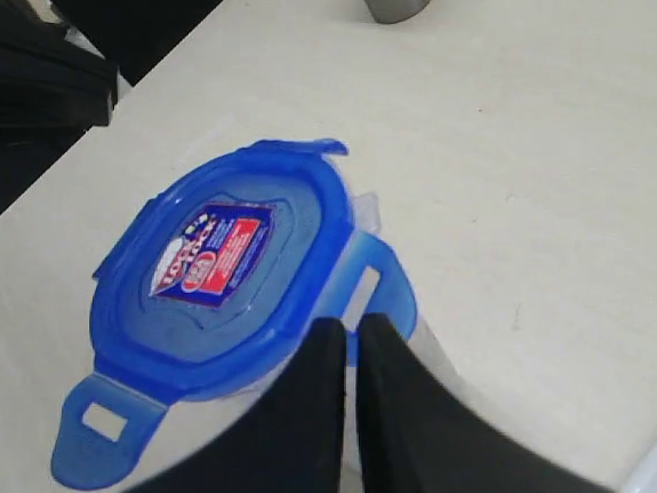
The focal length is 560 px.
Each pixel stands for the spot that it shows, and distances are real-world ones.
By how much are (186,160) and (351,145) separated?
183mm

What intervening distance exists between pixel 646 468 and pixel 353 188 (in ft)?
0.843

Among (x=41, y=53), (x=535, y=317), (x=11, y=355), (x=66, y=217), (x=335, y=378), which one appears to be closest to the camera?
(x=335, y=378)

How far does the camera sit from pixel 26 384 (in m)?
0.466

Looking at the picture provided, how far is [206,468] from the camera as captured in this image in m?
0.062

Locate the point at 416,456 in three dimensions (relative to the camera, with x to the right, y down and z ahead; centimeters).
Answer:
(1.0, 2.4, 6.5)

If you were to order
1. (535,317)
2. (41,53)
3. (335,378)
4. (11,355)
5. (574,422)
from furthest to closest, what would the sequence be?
(11,355) → (535,317) → (574,422) → (41,53) → (335,378)

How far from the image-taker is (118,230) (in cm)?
53.3

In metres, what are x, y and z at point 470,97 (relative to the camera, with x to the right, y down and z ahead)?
(0.108, -0.114, 0.428)

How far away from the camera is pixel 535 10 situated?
0.450 meters

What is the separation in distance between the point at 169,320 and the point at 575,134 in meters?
0.303

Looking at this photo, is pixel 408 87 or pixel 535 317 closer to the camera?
pixel 535 317

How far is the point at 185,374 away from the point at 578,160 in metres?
0.295

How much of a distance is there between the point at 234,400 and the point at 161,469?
2.44 inches

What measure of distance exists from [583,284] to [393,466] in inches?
10.97

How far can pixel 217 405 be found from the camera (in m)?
0.373

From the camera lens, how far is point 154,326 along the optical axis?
16.8 centimetres

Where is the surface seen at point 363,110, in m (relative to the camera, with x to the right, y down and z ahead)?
(0.030, -0.116, 0.475)

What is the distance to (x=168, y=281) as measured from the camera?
7.01 inches

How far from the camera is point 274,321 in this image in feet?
0.500

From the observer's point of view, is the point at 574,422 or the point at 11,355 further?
the point at 11,355

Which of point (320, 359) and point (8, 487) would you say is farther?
point (8, 487)

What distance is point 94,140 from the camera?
0.656 m
